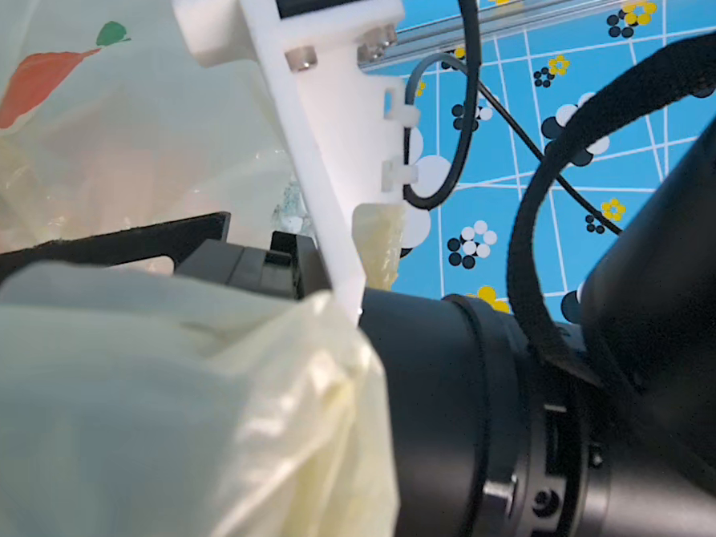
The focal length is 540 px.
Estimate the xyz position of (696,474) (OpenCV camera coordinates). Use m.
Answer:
(0.061, 0.034, 0.104)

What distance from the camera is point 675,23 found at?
781 mm

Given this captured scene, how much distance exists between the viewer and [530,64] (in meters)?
0.848

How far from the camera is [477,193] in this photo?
2.831ft

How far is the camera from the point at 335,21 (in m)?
0.105

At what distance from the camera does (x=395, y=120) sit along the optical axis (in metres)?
0.124

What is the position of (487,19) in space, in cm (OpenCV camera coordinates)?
(21.0, -38.3, 85.4)

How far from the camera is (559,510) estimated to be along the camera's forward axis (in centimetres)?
11.7

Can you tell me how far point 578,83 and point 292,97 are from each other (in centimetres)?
83.5

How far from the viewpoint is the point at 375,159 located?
0.397 ft

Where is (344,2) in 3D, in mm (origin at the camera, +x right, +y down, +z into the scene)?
(-3, -51, 105)

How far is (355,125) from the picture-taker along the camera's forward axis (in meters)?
0.117

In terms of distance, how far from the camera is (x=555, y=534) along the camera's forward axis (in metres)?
0.118

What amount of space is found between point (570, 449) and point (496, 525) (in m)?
0.021
